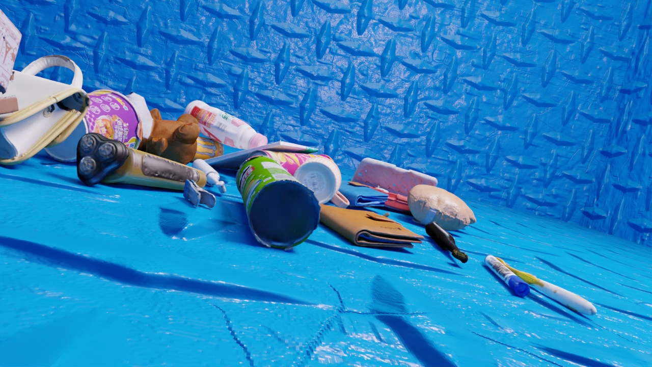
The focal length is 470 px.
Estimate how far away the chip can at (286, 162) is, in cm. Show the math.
Opposite edges: (249, 155), (333, 161)
Physical span across the line of sight ≈ 17.0 cm
Span in the image = √((333 − 249)² + (161 − 155)²) = 84 px
Distance from the camera = focal length × physical span ÷ span in the image = 470 × 17.0 ÷ 84 = 95.1 cm
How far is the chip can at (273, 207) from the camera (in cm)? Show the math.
Opposite edges: (272, 158), (272, 247)
Physical span across the line of sight ≈ 10.5 cm
Span in the image = 247 − 158 = 89 px
Distance from the camera = focal length × physical span ÷ span in the image = 470 × 10.5 ÷ 89 = 55.4 cm
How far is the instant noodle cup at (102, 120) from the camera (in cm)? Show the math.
Opposite edges: (44, 149), (140, 128)
Physical span across the line of sight ≈ 13.7 cm
Span in the image = √((140 − 44)² + (149 − 128)²) = 98 px
Distance from the camera = focal length × physical span ÷ span in the image = 470 × 13.7 ÷ 98 = 65.7 cm
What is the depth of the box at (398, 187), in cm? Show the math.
Opposite edges: (360, 163), (436, 185)
Physical span across the line of sight ≈ 18.2 cm
Span in the image = √((436 − 360)² + (185 − 163)²) = 79 px
Distance from the camera = focal length × physical span ÷ span in the image = 470 × 18.2 ÷ 79 = 108.3 cm
